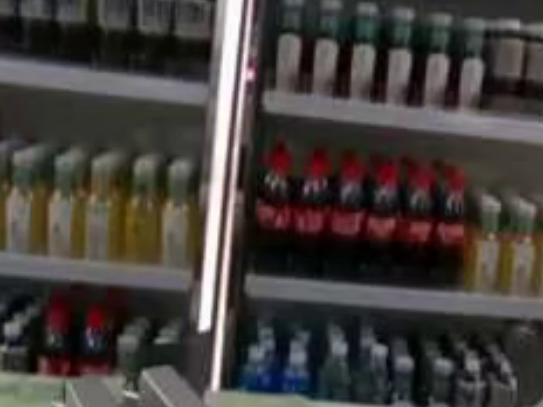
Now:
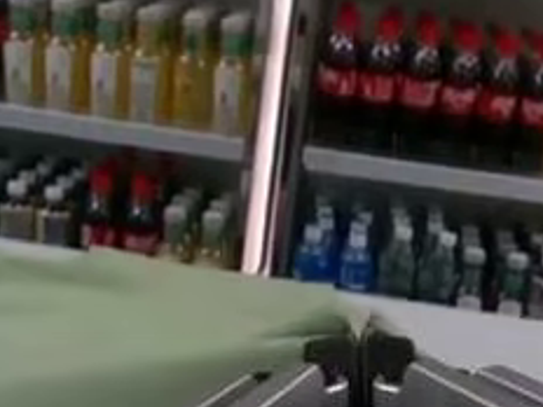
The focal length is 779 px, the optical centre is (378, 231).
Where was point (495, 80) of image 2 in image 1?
[412, 208]
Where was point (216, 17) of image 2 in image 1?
[163, 164]
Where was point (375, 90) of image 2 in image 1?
[307, 221]
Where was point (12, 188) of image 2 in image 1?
out of view
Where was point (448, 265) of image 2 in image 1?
[381, 375]
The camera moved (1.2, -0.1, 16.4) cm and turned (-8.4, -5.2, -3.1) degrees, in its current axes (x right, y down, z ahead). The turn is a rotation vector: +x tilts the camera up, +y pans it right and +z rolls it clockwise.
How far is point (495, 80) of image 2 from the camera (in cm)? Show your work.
Same point in image 1: (412, 208)
Lens distortion: small
Corrected for the turn = (412, 208) rotated by (8.4, 5.2, 3.1) degrees = (489, 96)
Disparity in y = 96 - 80 = 16 px
Pixels from centre = 96 - 231 = -135 px
Depth = (focal length * move down - pixels from centre * move ahead) / disparity = (779 * (-0.1) - (-135) * 16.4) / 16 = (-77.9 - (-2214)) / 16 = 2136.1 / 16 = 133.5 cm
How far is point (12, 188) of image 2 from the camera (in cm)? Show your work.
Same point in image 1: out of view, so can't triangulate
Estimated depth ≈ 139.3 cm
